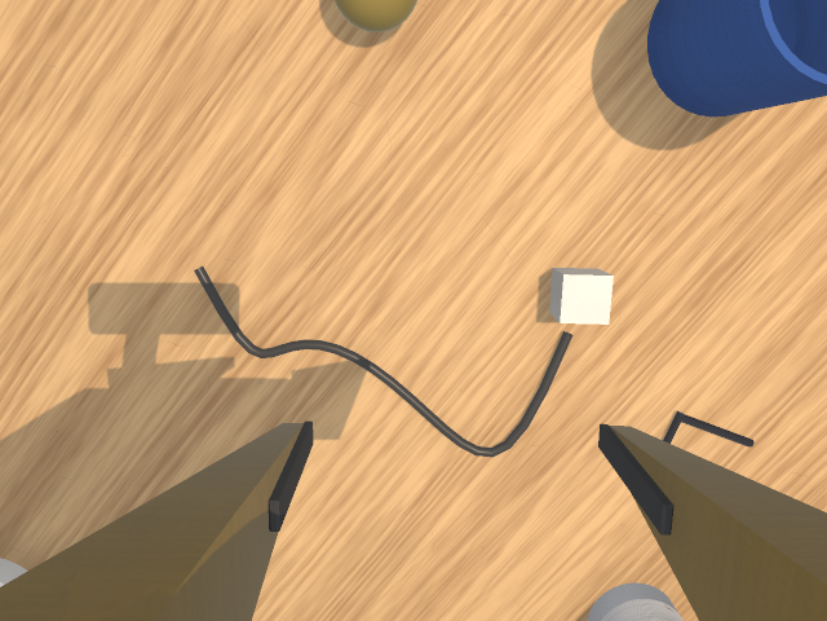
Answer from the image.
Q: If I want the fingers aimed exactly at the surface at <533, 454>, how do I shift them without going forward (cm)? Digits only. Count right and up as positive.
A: [6.2, -10.4]
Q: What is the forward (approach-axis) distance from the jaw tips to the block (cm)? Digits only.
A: 19.1
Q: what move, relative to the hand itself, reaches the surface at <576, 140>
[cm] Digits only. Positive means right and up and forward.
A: [7.9, 7.7, 21.7]
